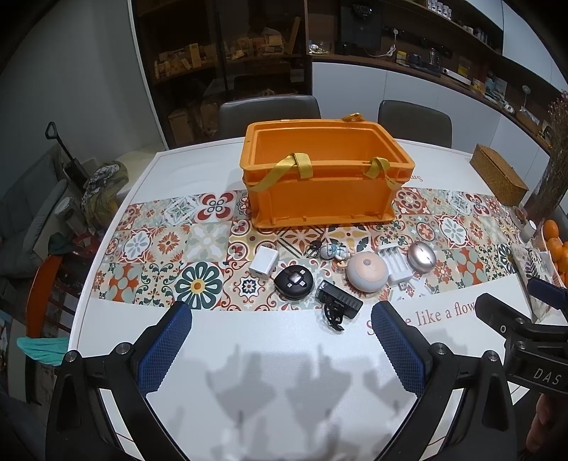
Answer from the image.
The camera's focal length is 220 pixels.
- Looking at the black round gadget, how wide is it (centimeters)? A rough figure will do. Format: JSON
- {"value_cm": 6}
